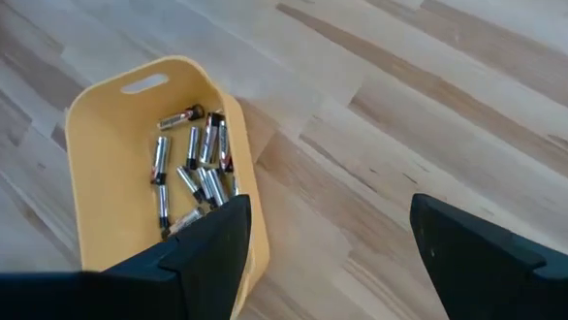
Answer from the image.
Operator: With the gripper at the image centre, which of its sides is less likely to bump the yellow tray near (112, 117), left or right?
Robot: right
Operator: If the yellow tray near (112, 117) must leave the photo by the nearest side, which way does it travel, left or right?
Robot: left
